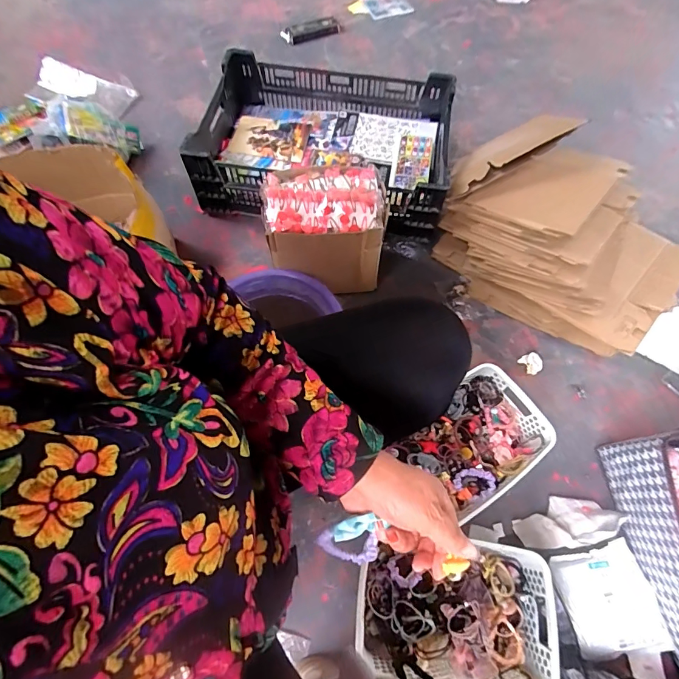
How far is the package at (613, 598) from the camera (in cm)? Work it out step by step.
Opposite edges: (616, 538), (661, 652)
True span ≈ 20.6 cm
Apparent span = √((661 - 616)² + (652 - 538)²) = 123 px
Focal length ≈ 400 px
Distance = focal length × true span / apparent span = 400 × 20.6 / 123 = 67.0 cm
